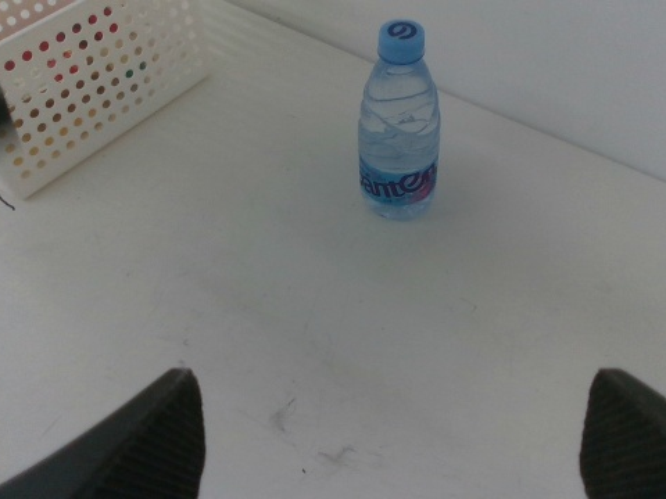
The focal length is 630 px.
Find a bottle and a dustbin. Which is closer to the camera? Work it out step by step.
Bottle: at (400, 126), depth ≈ 46.2 cm
Dustbin: at (83, 69), depth ≈ 53.9 cm
Depths: 46.2 < 53.9
Closer: bottle
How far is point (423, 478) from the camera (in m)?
0.41
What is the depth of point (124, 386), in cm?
45.7
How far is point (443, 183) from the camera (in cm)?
57.8
